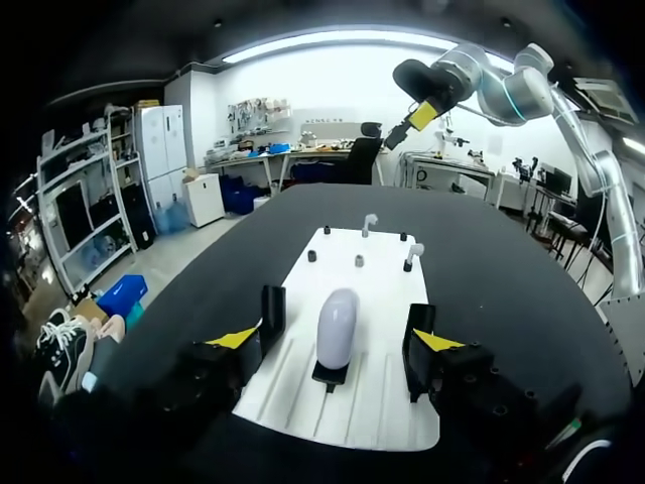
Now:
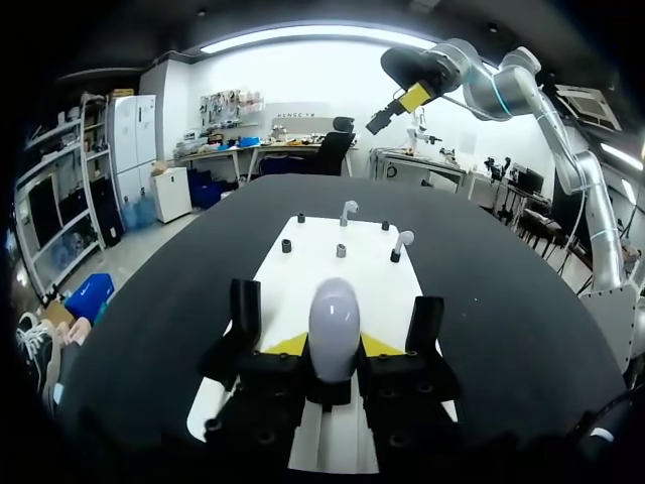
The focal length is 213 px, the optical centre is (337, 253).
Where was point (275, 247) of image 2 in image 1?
[302, 257]
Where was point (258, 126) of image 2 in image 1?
[287, 132]
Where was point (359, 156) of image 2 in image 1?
[389, 160]
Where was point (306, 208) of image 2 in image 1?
[332, 219]
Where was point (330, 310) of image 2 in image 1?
[333, 313]
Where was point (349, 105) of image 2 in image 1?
[375, 109]
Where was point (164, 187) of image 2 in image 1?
[196, 193]
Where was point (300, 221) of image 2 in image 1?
[326, 232]
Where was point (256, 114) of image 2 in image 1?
[284, 120]
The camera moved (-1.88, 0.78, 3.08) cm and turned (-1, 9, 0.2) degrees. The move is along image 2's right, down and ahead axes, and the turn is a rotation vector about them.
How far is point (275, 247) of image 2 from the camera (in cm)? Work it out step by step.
Match in image 1: (302, 257)
Lens distortion: small
Corrected for the turn = (302, 257) rotated by (1, -9, -0.2) degrees = (266, 254)
Disparity in x = 266 - 275 = -9 px, too small to triangulate
Depth: about 24.2 cm
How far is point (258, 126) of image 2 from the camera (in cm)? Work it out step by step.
Match in image 1: (287, 132)
Lens distortion: too large to triangulate
Depth: about 258.7 cm
